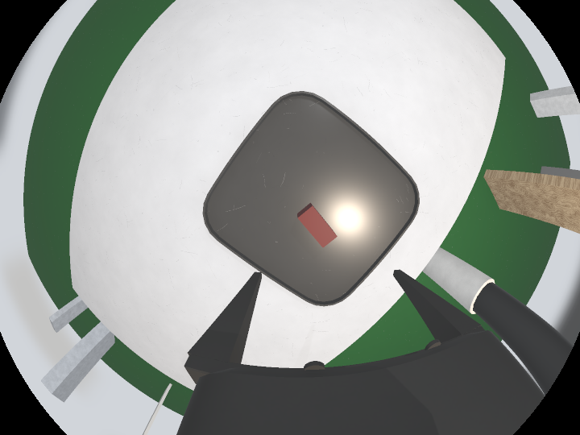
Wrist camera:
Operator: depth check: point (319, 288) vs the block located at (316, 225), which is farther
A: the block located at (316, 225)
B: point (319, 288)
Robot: B: point (319, 288)
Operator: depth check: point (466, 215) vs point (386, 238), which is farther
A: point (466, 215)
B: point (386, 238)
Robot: A: point (466, 215)
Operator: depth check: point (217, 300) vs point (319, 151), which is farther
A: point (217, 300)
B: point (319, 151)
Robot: A: point (217, 300)
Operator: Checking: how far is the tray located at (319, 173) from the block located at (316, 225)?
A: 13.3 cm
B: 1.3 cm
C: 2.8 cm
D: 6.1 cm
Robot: D: 6.1 cm
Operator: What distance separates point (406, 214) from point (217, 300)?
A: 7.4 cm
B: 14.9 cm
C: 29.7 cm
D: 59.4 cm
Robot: C: 29.7 cm
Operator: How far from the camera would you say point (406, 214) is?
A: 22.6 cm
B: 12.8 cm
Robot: A: 22.6 cm
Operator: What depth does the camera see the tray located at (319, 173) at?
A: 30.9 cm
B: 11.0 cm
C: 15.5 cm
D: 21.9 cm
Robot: D: 21.9 cm
